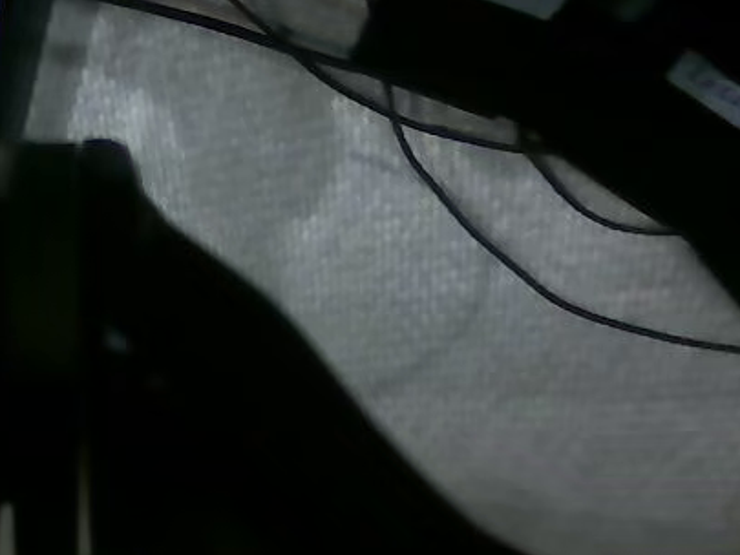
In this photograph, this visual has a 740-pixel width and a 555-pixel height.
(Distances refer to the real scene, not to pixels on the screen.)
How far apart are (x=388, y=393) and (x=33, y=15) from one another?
37.5 centimetres

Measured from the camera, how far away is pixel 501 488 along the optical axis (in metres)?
0.817

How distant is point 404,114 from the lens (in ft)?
2.130

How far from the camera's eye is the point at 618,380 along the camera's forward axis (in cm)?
75.4

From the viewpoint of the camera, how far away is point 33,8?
1.957 ft

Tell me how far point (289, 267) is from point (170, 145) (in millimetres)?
122

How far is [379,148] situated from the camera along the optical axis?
2.169 feet

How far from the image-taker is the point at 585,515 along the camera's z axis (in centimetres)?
82.8

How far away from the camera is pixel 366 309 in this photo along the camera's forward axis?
73.0cm

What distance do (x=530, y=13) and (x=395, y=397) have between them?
1.046 feet

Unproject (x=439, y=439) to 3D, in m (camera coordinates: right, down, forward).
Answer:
(0.047, 0.122, 0.795)

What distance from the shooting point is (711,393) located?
29.73 inches

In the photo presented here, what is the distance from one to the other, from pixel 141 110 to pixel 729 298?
39.7 cm

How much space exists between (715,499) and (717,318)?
162 mm

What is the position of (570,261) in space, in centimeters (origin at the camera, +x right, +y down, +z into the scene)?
(12.3, -1.0, 70.2)

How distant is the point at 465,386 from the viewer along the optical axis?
0.763m

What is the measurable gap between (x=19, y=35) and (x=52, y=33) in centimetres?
2.6

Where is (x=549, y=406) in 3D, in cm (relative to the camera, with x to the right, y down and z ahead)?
(12.1, 9.2, 77.0)
